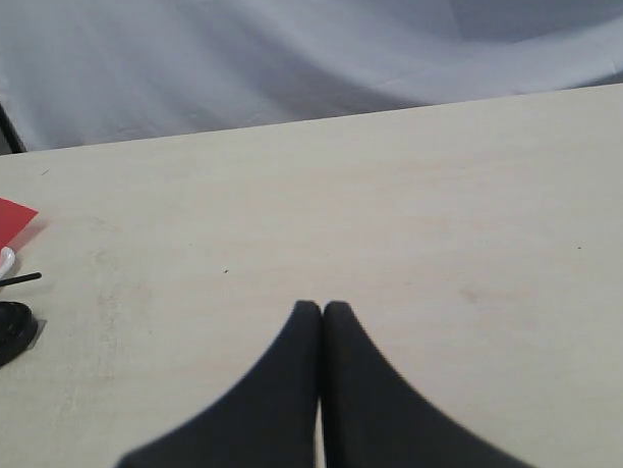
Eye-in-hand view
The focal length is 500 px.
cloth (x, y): (2, 223)
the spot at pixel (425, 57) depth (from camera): 113 cm
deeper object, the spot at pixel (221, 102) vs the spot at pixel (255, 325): the spot at pixel (221, 102)
